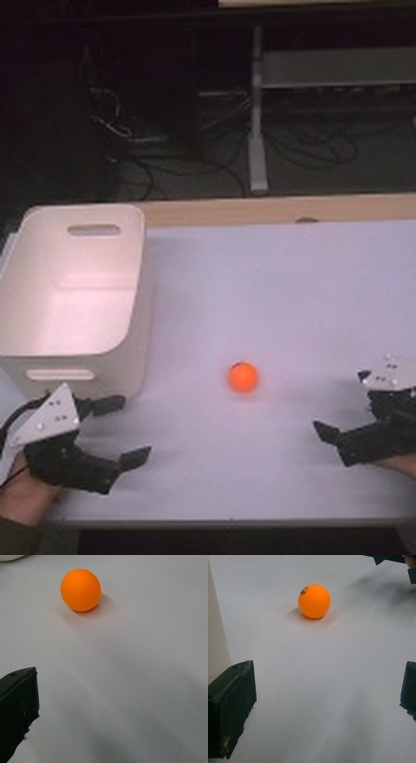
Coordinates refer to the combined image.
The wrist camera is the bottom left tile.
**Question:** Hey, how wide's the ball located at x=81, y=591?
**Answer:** Approximately 3.8 centimeters.

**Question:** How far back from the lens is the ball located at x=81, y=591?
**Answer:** About 17.4 centimeters.

